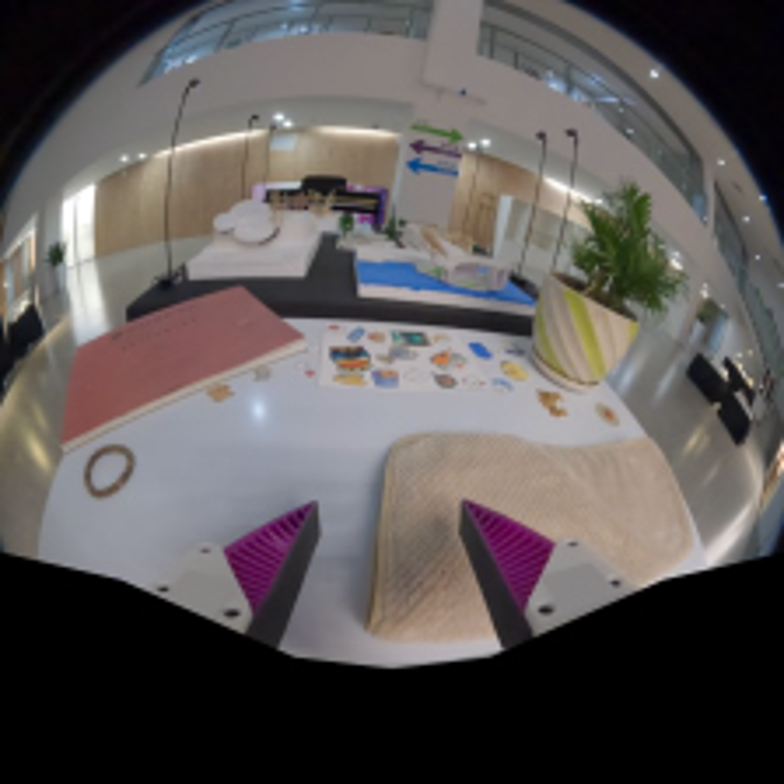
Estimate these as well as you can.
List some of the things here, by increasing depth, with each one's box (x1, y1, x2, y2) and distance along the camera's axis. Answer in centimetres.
1. beige cloth: [368, 434, 693, 644]; 23.0 cm
2. green potted plant: [532, 182, 686, 392]; 34.7 cm
3. striped plant pot: [532, 273, 640, 392]; 36.7 cm
4. small brown sticker: [536, 392, 567, 416]; 39.8 cm
5. small brown sticker: [595, 402, 620, 427]; 40.3 cm
6. sticker sheet: [318, 326, 532, 392]; 40.8 cm
7. black microphone stand: [158, 80, 200, 287]; 58.0 cm

